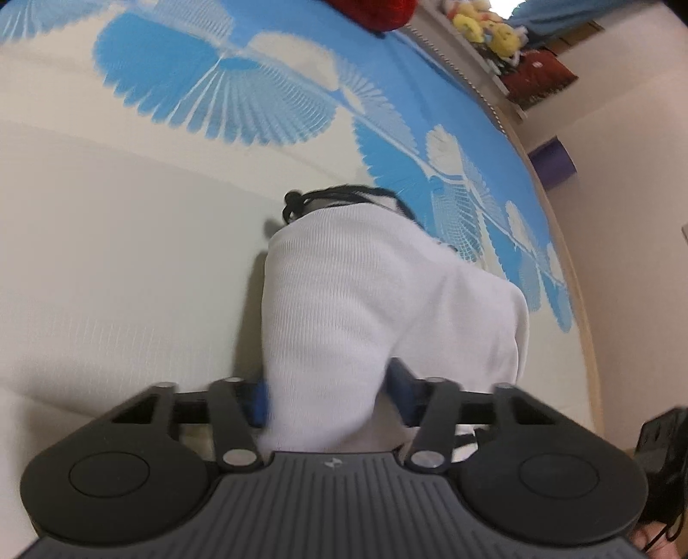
- estimated depth of point (203,469) (cm): 5.3
- point (413,99)–point (329,394) distance (cm): 57.5
- measured depth of point (439,140) (cm): 49.9
- point (510,63) depth (cm): 105.8
- point (329,394) camera depth (cm): 12.2
